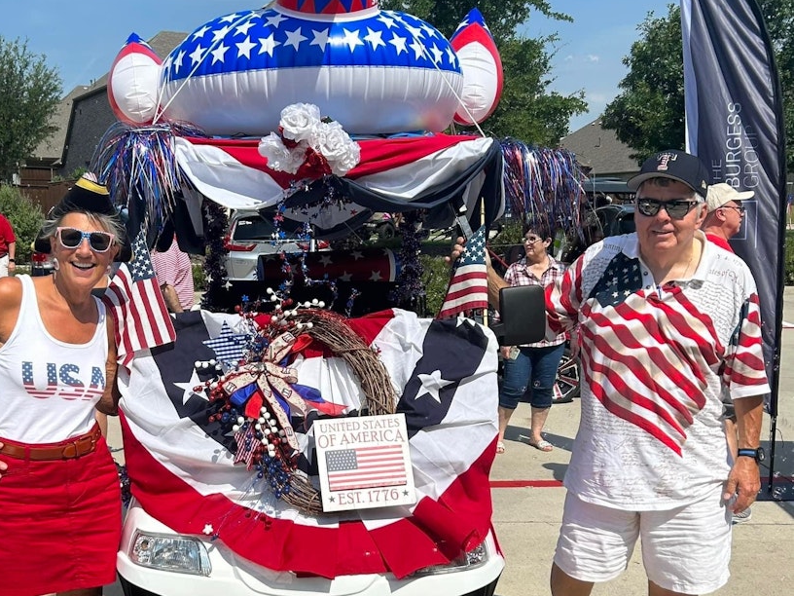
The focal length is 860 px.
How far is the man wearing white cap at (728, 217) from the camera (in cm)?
480.1
